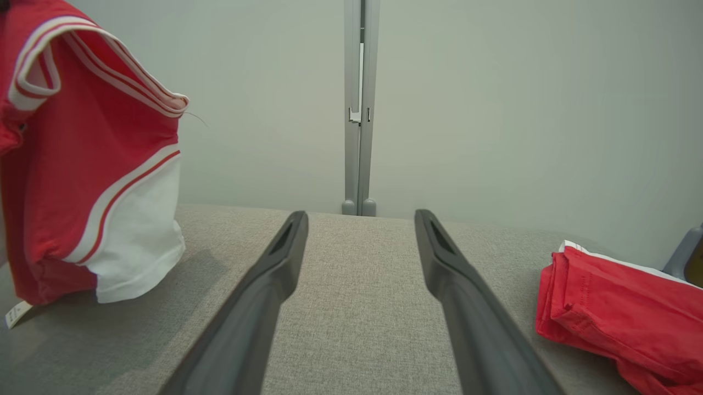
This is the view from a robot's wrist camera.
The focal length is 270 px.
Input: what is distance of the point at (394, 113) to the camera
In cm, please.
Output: ~62.0 centimetres
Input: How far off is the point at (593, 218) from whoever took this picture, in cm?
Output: ~67.1 centimetres
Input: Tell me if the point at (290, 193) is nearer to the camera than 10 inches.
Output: No
